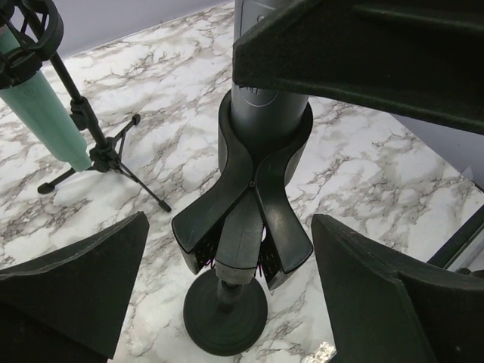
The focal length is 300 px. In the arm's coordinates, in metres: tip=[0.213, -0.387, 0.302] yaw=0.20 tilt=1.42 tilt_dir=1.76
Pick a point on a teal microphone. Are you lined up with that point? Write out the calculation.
Teal microphone: pixel (32, 100)
Spot straight below the gripper: (231, 222)
Error right in the image ≈ -0.146 m
Error up in the image ≈ 0.104 m
Image right, in the arm's axes = (cos(yaw), sin(yaw)) = (cos(0.20), sin(0.20)) = (0.980, 0.199)
Image up, in the arm's axes = (-sin(yaw), cos(yaw)) = (-0.199, 0.980)
Move = error right × image right + error up × image up = -0.146 × (0.980, 0.199) + 0.104 × (-0.199, 0.980) = (-0.164, 0.073) m
New position = tip + move = (0.213, -0.387) + (-0.164, 0.073) = (0.049, -0.314) m
Distance to move = √((-0.164)² + 0.073²) = 0.180 m
Lined up (within 0.02 m)? 0.180 ≥ 0.02, so no
